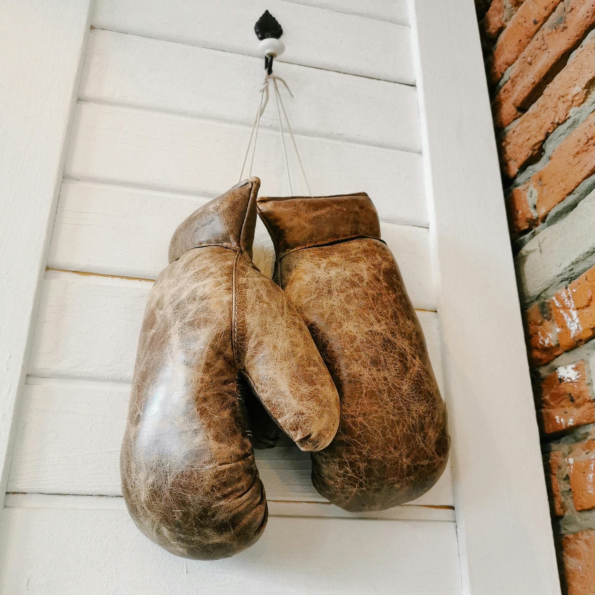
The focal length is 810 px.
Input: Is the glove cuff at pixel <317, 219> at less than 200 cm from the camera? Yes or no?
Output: yes
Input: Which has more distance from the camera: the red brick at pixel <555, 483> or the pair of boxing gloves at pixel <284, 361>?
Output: the red brick
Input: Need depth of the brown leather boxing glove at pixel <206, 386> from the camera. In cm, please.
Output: about 58.6 cm
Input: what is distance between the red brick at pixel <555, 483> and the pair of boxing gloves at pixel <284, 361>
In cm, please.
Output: about 31.3 cm
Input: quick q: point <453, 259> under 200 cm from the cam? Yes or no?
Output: yes
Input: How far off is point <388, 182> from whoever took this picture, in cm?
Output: about 82.0 cm
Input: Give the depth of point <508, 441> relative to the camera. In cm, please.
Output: about 74.1 cm
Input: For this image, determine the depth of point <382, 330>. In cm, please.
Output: about 64.6 cm
